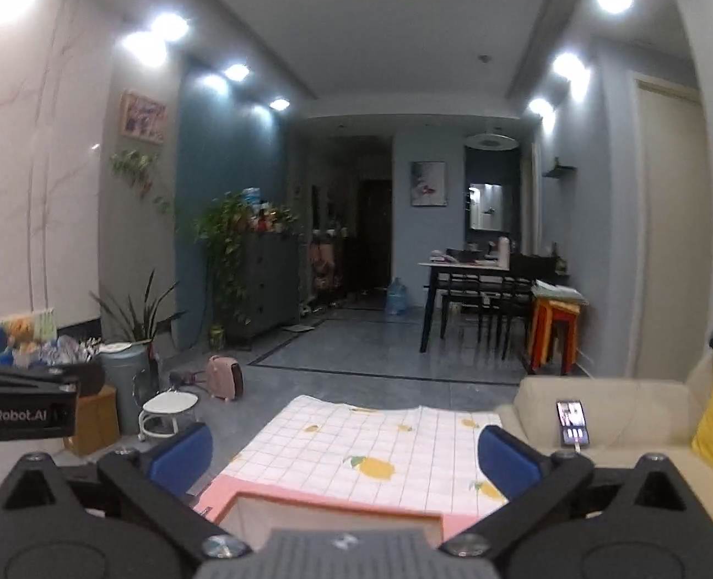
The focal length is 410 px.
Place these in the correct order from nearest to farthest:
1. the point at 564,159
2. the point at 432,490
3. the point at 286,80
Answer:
the point at 432,490 → the point at 564,159 → the point at 286,80

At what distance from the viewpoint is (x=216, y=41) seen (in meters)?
2.571

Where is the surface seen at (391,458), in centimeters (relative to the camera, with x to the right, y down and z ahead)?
(7.7, 36.2, 83.8)

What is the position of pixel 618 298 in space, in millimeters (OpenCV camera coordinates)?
(1601, 15, 2168)

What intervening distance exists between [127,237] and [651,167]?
3.264 metres

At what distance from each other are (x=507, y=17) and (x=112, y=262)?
3.127 metres

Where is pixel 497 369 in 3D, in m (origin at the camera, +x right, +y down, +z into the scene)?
(1.055, 0.578, 2.918)

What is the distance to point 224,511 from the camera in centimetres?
47.5

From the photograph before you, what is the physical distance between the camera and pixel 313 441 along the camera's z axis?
3.007ft

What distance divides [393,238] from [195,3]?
3.788 m

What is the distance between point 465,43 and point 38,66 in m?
3.087

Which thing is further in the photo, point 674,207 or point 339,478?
point 674,207

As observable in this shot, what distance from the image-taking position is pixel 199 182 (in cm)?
292.3

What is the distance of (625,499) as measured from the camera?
0.197 feet

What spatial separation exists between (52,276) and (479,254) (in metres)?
3.418

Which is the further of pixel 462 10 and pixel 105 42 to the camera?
pixel 462 10

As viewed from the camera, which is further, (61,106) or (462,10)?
(462,10)

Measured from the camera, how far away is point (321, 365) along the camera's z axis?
115.10 inches

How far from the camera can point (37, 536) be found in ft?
0.139

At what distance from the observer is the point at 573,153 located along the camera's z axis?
2914 millimetres

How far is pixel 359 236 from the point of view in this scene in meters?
6.125

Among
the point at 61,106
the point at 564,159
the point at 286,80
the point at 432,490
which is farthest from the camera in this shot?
the point at 286,80

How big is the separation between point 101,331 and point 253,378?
39.86 inches
